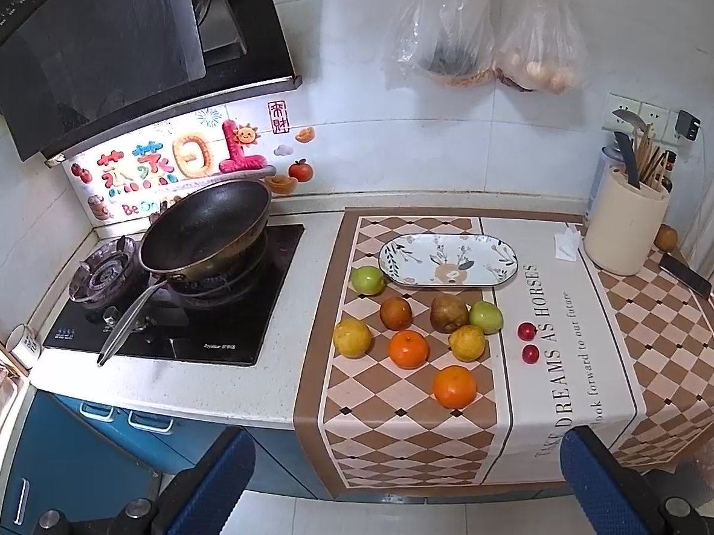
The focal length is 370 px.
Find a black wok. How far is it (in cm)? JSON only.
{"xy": [208, 229], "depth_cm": 75.2}
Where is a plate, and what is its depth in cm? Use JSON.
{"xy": [412, 259], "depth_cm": 75.6}
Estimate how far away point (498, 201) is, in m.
0.872
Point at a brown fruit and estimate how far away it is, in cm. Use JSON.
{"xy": [449, 314], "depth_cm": 60.2}
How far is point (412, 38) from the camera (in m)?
0.482
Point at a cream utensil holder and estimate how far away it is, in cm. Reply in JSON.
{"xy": [627, 215], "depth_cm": 63.2}
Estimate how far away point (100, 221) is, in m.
0.883
